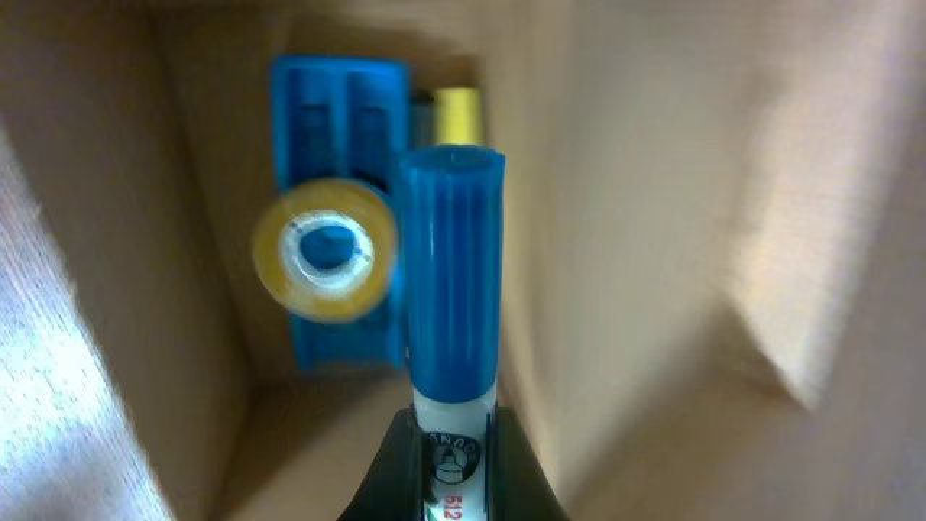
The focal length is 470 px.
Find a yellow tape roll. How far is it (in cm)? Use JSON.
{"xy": [326, 294], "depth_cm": 19.5}
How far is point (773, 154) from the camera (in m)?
0.247
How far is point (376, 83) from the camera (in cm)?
19.6
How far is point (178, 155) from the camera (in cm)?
19.8
